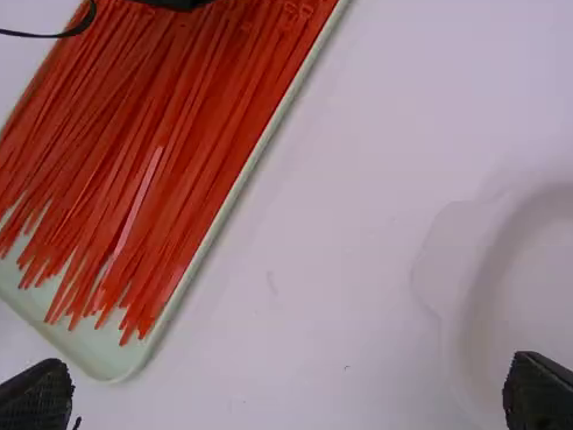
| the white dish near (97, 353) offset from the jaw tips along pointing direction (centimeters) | 18.1 |
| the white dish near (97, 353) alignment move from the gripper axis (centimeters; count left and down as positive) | [13.9, 16.2] |
